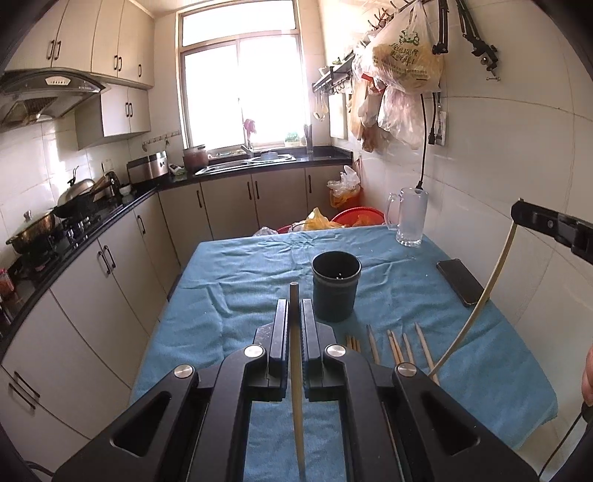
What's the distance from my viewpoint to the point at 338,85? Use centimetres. Around 134.5cm
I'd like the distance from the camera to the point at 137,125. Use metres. Around 1.398m
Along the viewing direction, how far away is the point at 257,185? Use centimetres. Around 151.6cm
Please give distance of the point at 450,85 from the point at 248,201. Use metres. Around 1.393m
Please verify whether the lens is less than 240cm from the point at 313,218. Yes
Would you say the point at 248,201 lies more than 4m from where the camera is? No
